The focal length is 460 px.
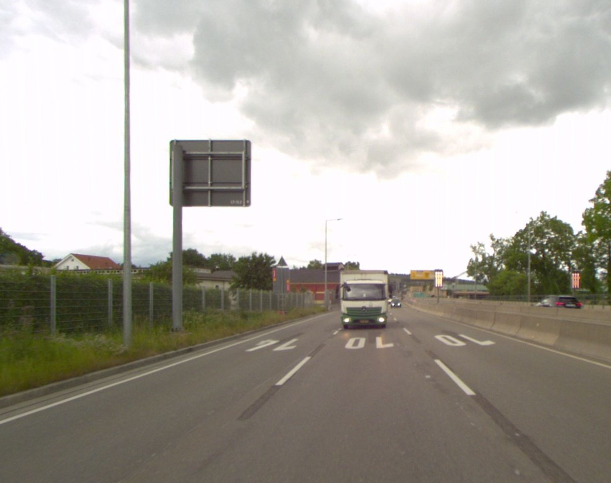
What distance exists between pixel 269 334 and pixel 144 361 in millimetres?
10168

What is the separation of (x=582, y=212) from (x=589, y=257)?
10266 millimetres

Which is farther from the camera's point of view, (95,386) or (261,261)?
(261,261)

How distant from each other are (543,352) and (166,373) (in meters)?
9.65

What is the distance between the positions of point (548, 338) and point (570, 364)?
3464 mm

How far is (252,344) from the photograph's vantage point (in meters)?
17.2

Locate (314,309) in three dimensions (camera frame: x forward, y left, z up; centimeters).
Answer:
(4415, -120, -672)

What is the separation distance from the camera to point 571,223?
180ft

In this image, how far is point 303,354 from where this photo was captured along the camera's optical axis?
13678 mm

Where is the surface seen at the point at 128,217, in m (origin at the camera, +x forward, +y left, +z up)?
(13.06, 4.45, 0.52)

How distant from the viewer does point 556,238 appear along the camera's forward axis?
57.7 m

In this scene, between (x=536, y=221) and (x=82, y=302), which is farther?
(x=536, y=221)

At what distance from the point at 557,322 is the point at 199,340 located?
11.7 metres

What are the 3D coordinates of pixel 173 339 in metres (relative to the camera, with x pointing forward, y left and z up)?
(16.96, 4.55, -3.56)

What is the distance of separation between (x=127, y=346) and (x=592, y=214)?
35.7 metres

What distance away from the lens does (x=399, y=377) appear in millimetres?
8682

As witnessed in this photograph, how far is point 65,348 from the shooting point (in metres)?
11.4

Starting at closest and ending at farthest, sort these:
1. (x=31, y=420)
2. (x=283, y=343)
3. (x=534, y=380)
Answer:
1. (x=31, y=420)
2. (x=534, y=380)
3. (x=283, y=343)

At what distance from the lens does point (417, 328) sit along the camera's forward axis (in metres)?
21.7

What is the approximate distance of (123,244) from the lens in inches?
505

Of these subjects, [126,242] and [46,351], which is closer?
[46,351]

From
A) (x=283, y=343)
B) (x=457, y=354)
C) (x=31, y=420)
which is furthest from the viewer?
(x=283, y=343)

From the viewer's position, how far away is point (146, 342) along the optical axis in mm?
14427
